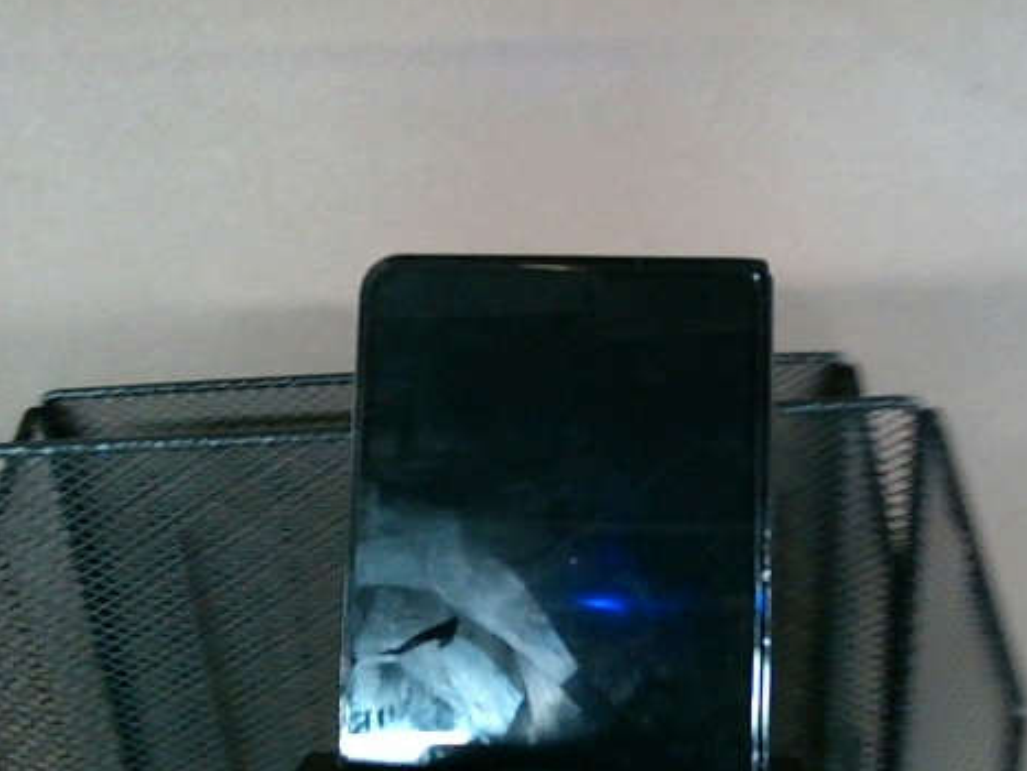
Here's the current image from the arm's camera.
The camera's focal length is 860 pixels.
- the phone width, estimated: 0.069 m.
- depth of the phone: 0.142 m.
